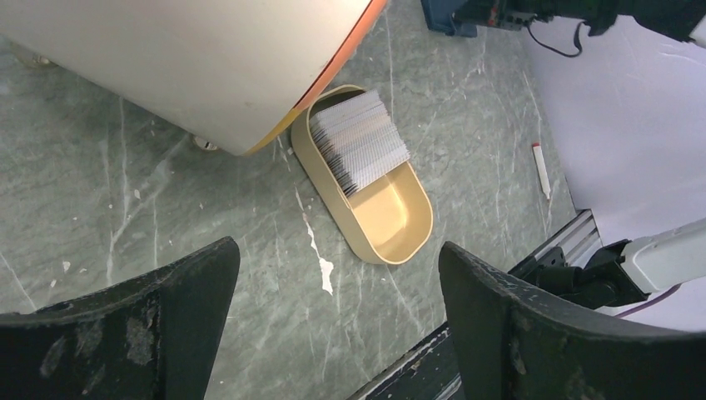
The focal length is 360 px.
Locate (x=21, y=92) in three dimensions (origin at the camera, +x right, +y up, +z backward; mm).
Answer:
(-233, 78, -250)

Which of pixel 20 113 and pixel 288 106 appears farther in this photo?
pixel 20 113

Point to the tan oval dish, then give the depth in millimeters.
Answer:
(399, 229), 429 millimeters

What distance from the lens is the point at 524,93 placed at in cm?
68.0

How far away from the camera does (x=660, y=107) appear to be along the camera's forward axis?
2.069ft

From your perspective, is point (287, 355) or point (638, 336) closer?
point (638, 336)

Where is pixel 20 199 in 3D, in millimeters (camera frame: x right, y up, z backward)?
(-225, 2, -241)

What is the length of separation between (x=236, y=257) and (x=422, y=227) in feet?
0.964

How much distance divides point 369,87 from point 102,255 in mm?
328

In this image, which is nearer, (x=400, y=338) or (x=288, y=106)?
(x=288, y=106)

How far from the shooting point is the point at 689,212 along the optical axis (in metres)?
0.643

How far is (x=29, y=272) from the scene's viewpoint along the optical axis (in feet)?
0.780

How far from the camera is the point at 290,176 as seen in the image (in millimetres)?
363

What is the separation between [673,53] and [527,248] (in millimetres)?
410

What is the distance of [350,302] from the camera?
380 millimetres

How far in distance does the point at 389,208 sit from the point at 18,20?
342 millimetres

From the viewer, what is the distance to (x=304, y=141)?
0.340 meters

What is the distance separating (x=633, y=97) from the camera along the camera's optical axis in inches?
25.83
